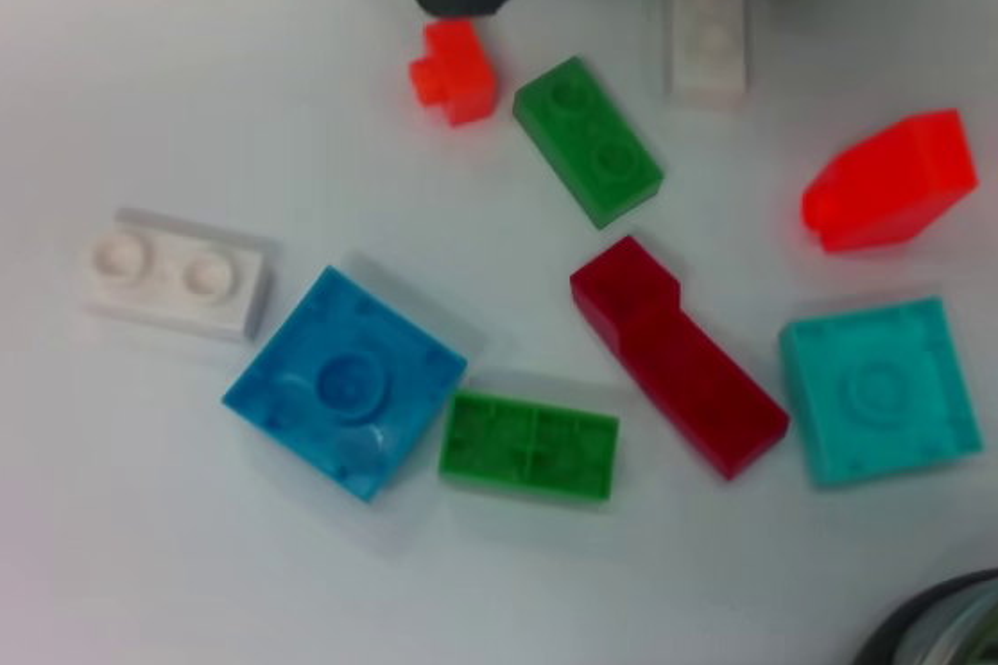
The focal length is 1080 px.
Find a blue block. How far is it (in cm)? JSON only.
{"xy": [348, 384], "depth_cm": 20.6}
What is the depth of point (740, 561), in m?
0.212
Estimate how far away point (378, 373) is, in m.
0.207
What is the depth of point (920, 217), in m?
0.213
